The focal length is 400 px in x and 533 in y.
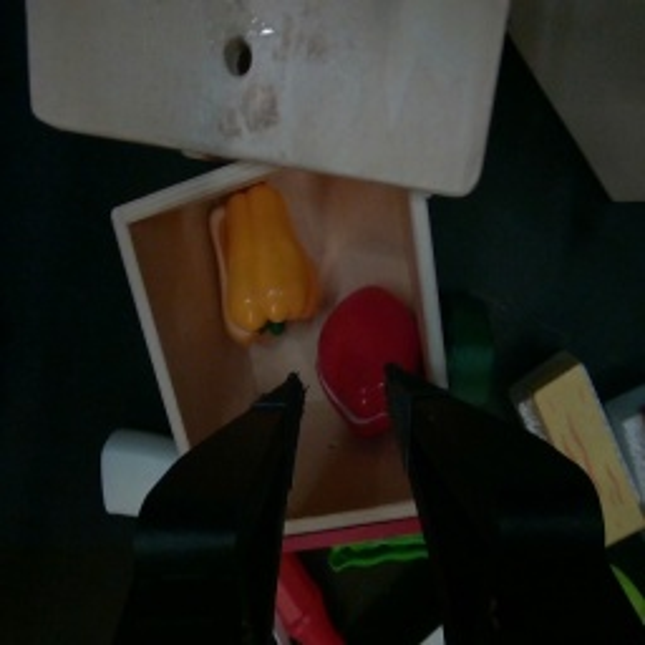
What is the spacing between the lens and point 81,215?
250mm

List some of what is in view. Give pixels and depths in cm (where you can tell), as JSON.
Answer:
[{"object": "red vegetable", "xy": [374, 353]}, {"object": "orange pepper", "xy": [263, 260], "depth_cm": 19.7}, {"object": "wooden tray", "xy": [152, 316], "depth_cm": 15.9}]

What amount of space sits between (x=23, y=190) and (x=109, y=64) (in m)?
0.174

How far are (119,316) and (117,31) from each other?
16.1 centimetres

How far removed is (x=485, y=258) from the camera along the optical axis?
0.217 m

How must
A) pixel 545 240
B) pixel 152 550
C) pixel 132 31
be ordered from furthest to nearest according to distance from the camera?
pixel 545 240 > pixel 132 31 > pixel 152 550

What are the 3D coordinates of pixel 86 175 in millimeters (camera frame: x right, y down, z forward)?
(-149, -71, 246)

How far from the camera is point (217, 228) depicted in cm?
21.1

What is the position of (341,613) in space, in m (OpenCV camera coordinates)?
(0.012, 0.147, 0.266)

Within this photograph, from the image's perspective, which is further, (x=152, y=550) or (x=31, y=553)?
(x=31, y=553)

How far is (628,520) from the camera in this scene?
0.656 ft

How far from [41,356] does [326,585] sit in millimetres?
228

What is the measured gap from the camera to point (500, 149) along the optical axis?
0.207m

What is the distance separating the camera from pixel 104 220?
24.9 centimetres

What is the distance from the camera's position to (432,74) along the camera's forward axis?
0.119m

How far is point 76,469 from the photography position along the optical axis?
28.0 cm

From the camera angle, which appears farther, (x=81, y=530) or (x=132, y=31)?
(x=81, y=530)

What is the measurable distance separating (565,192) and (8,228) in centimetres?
33.9
